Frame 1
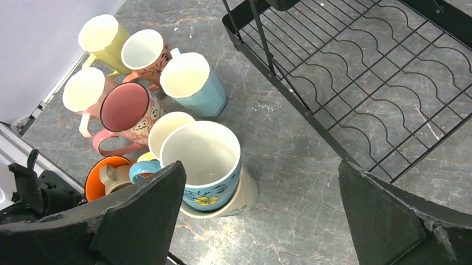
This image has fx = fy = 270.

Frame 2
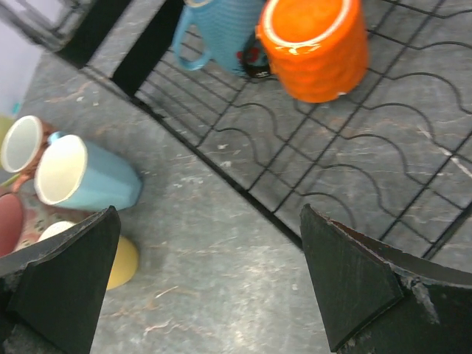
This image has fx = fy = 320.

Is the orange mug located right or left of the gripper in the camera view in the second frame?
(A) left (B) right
B
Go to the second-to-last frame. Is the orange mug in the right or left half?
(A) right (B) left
B
